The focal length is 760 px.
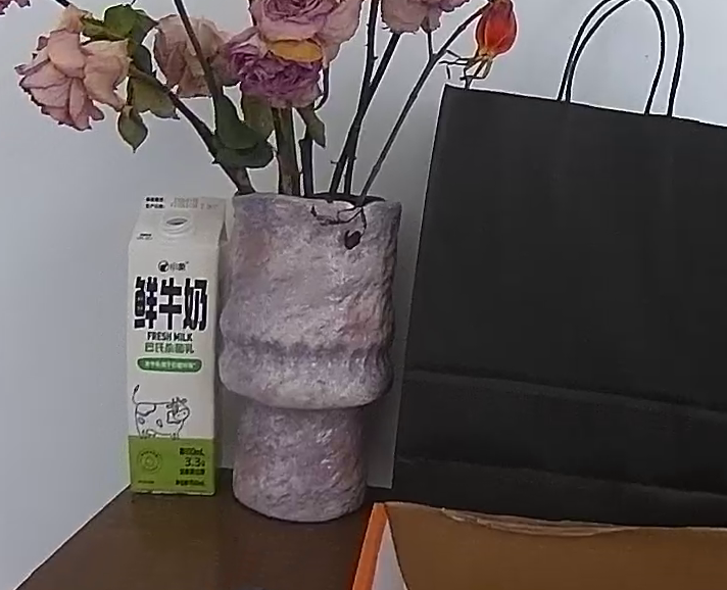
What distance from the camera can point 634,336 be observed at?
49.9cm

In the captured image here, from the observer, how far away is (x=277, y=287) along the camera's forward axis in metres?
0.53

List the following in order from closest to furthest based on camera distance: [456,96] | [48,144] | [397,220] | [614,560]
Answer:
[614,560] < [456,96] < [397,220] < [48,144]

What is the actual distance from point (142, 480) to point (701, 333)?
44.3cm

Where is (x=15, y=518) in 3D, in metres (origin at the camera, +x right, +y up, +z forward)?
(-0.390, -0.223, 0.747)

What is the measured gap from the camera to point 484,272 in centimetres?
51.8

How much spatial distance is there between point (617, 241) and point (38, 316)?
21.26 inches

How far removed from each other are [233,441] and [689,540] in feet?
1.22

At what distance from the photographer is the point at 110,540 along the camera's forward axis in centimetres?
50.8

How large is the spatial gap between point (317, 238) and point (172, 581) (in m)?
0.24

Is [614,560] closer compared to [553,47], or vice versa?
[614,560]

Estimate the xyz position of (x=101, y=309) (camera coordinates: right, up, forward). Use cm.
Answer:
(-24.9, -0.8, 69.4)

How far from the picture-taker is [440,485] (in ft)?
1.76

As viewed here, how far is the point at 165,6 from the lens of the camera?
637mm

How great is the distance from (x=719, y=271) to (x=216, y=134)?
35.8 centimetres

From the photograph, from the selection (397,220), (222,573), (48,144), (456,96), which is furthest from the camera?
(48,144)

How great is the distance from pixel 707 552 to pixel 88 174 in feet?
1.99

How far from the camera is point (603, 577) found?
1.385ft

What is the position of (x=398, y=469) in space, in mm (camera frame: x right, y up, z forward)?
(24, -124, 539)

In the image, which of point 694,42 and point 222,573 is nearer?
point 222,573

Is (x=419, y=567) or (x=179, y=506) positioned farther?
(x=179, y=506)

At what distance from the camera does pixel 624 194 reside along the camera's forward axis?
0.50 m

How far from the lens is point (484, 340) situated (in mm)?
522
